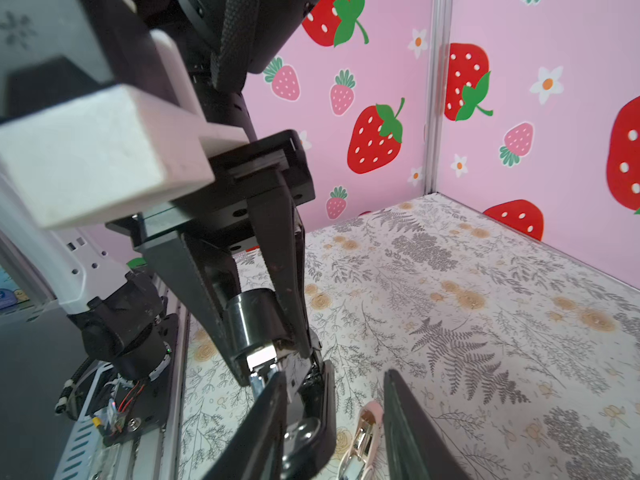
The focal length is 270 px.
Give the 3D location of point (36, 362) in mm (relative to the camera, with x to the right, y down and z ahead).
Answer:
(-476, 192, 486)

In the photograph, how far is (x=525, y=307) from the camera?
425 millimetres

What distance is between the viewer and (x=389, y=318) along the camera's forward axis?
0.451 m

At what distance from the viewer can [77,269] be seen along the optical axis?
0.330 meters

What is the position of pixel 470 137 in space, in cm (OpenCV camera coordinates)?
(39.9, -25.6, 68.4)

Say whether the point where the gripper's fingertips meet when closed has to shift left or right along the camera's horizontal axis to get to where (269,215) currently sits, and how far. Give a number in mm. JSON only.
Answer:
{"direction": "left", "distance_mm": 28}

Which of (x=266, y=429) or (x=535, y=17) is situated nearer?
(x=266, y=429)

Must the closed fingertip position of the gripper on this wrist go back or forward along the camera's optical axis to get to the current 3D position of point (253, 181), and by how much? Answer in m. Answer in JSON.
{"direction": "forward", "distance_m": 0.034}

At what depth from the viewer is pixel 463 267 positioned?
52.2 centimetres

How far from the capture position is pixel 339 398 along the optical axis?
0.358 meters

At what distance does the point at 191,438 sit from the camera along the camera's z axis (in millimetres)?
349

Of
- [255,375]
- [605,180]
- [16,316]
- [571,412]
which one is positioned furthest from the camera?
[16,316]

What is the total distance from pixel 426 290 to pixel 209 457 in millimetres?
394

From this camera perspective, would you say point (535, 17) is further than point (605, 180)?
Yes

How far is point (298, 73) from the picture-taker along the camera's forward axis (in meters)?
0.611

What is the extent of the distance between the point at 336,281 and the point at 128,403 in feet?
1.177

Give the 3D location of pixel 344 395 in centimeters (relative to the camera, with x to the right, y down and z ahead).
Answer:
(3.4, 19.2, 35.8)

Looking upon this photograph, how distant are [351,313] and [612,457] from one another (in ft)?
1.094

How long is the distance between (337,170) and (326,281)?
0.326 metres

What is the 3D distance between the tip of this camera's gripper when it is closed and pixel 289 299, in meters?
0.047

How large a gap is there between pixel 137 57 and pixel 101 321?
0.386 m

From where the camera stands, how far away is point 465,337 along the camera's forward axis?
1.313 ft

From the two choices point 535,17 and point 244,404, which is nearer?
point 244,404

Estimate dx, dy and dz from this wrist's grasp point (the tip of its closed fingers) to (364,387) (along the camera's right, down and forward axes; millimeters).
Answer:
(56, 138, 268)

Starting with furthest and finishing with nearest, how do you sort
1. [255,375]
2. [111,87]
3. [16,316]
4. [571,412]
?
[16,316], [571,412], [255,375], [111,87]

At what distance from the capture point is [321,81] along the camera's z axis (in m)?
0.634

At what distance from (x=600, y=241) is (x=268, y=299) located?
0.651 m
